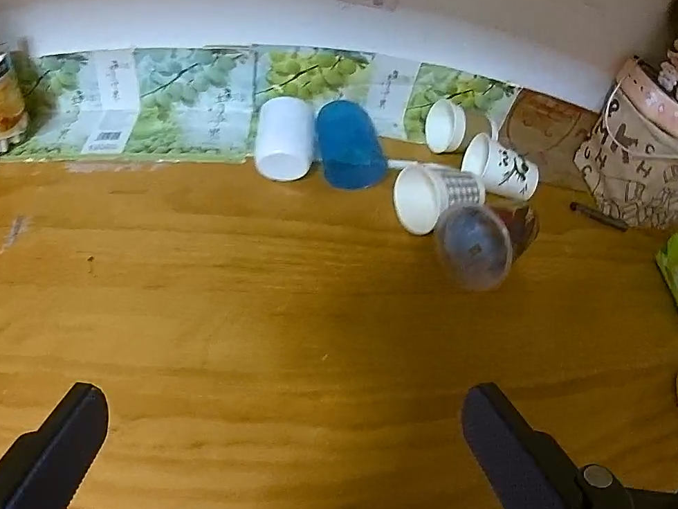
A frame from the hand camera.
Which way, left or right, should the view swing so the shot moves off the white plastic cup at <285, 128> and onto the printed plastic cup at <508, 175>? Return JSON.
Answer:
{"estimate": "right"}
Suppose the printed plastic cup at <508, 175> got nudged directly toward the white plastic cup at <285, 128>. Would it move to the right or left in the image? Return JSON.
Answer:
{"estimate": "left"}
